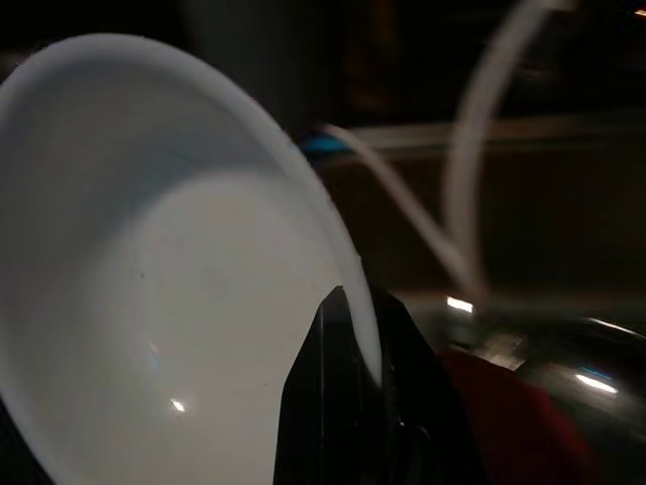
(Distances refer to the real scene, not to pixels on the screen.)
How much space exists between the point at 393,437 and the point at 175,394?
9.7cm

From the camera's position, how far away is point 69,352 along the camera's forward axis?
0.136 meters

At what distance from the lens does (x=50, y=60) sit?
0.086 meters

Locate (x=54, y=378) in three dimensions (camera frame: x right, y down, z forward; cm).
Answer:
(-8.9, 4.6, 13.2)

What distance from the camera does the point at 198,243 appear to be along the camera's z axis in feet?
0.413

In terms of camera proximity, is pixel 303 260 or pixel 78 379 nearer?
pixel 303 260

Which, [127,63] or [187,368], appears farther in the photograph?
[187,368]

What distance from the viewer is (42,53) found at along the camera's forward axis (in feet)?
0.281

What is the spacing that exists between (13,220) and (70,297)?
0.103 ft

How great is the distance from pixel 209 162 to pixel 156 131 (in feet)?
0.052

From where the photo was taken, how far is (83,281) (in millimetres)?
138

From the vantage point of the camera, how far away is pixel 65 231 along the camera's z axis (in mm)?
130

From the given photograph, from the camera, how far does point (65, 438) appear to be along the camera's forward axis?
0.127m

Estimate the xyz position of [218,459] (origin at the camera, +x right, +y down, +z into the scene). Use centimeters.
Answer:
(-3.4, 7.0, 12.9)

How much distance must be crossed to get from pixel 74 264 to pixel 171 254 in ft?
0.114

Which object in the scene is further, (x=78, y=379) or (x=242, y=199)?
(x=78, y=379)

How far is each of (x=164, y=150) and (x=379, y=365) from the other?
0.279 ft

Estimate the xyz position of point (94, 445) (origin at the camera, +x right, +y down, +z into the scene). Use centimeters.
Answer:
(-7.4, 6.6, 13.0)

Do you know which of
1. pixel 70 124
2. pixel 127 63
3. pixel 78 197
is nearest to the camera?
pixel 127 63

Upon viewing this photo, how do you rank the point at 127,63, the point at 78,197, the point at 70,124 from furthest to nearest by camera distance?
the point at 78,197, the point at 70,124, the point at 127,63

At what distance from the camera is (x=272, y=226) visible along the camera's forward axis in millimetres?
111

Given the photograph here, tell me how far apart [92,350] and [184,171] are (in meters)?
0.072

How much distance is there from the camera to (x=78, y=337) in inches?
5.42
